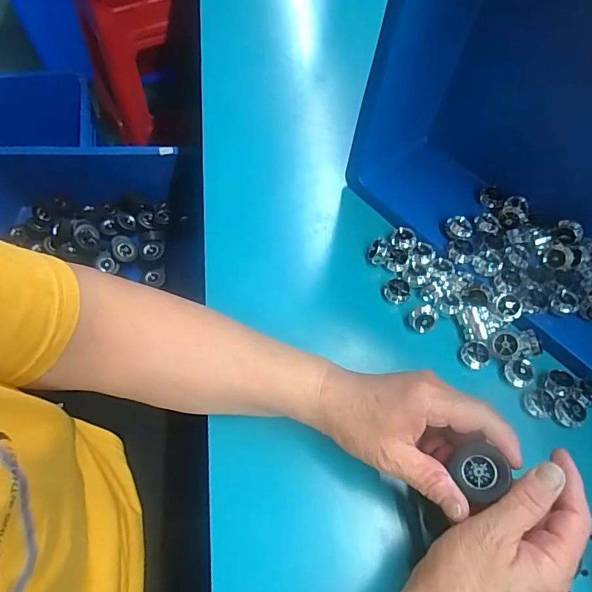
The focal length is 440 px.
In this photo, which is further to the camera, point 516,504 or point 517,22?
point 517,22

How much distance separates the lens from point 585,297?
15.47 inches

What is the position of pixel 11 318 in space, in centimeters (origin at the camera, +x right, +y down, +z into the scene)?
(-16.8, 1.4, 26.9)

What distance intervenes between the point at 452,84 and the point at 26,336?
1.551ft

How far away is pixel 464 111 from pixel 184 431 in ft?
1.66

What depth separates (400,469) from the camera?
279 millimetres

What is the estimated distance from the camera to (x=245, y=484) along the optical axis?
1.094 feet

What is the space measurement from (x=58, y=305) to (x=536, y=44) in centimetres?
48.8

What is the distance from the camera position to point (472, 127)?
0.51 m

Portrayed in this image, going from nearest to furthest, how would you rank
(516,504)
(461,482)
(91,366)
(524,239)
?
(516,504)
(461,482)
(91,366)
(524,239)

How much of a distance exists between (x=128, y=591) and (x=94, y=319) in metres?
0.26

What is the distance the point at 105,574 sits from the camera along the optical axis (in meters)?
0.37

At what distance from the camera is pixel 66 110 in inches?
58.33

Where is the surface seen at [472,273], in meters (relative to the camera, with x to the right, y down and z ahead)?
(0.167, -0.020, 0.412)

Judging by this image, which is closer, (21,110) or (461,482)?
(461,482)

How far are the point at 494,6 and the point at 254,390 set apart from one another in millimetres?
417

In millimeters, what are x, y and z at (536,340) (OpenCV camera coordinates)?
(214, 40, 383)

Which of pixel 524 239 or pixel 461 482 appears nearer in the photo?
pixel 461 482

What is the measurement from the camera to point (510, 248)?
417 mm

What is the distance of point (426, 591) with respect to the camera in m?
0.24

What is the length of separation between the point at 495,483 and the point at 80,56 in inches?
79.41

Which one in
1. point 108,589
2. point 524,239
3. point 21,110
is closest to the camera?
point 108,589

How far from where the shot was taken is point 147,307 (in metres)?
0.33
